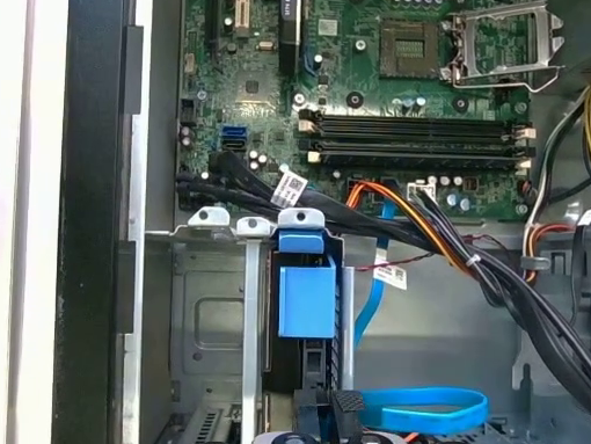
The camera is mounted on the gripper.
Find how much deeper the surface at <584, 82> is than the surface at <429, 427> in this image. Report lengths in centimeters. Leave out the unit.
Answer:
15.3
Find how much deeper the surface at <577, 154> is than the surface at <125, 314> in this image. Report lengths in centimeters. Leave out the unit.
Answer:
17.6
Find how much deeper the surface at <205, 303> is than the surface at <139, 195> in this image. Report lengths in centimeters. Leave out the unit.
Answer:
16.1
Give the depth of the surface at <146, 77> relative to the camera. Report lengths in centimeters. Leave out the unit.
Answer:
16.4
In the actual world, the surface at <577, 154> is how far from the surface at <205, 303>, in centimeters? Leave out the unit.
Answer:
28.9
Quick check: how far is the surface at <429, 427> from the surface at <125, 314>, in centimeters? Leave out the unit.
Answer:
11.5
